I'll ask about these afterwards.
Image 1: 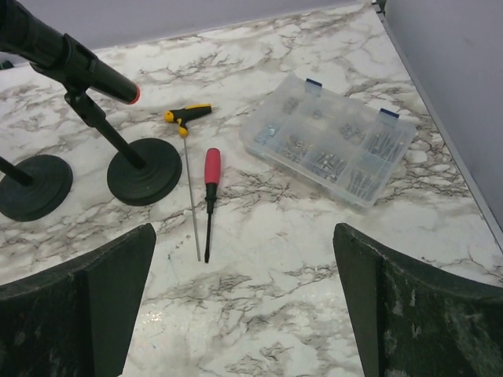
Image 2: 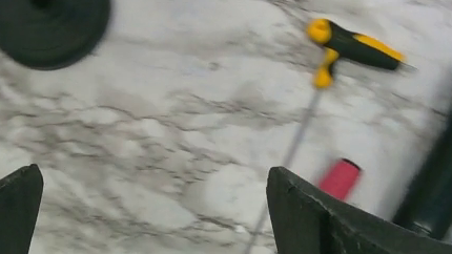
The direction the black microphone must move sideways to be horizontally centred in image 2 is left.
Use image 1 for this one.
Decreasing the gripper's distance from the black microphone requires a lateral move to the left.
